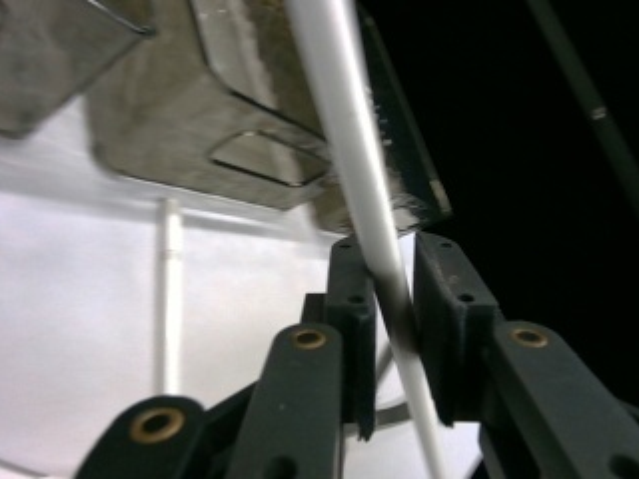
Which object, the spot at pixel (x=462, y=196) or the spot at pixel (x=88, y=226), has more distance to the camera?
[A] the spot at pixel (x=88, y=226)
[B] the spot at pixel (x=462, y=196)
B
Which object, the spot at pixel (x=196, y=54) or the spot at pixel (x=196, y=208), has more distance to the camera?
[A] the spot at pixel (x=196, y=208)
[B] the spot at pixel (x=196, y=54)
A
Which object, the spot at pixel (x=128, y=134) or the spot at pixel (x=388, y=74), has more distance to the camera?
[A] the spot at pixel (x=128, y=134)
[B] the spot at pixel (x=388, y=74)
B
The spot at pixel (x=74, y=152): less than 40 cm from camera?
[A] No
[B] Yes
B
Based on this photo, what's the distance between the spot at pixel (x=88, y=226) and the spot at pixel (x=388, y=74)?
[A] 39.2 cm
[B] 8.4 cm
[C] 18.1 cm
[D] 85.0 cm
A
